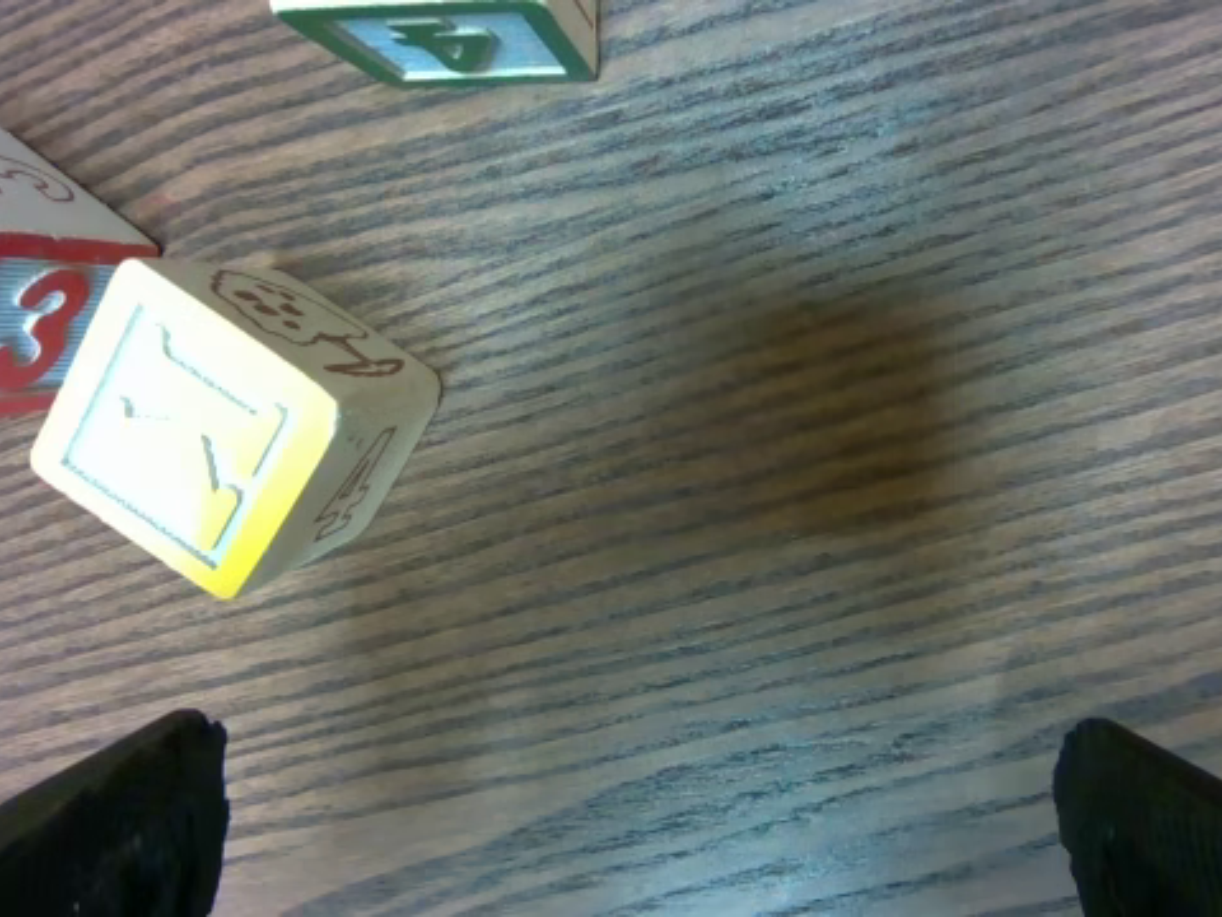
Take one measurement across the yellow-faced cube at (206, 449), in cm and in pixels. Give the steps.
Real span ≈ 4.0 cm
Edge pixels: (143, 547), (312, 290)
Apparent span = √((312 - 143)² + (547 - 290)²) = 308 px
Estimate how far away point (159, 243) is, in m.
0.123
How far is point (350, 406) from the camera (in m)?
0.095
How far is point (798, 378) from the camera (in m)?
0.115
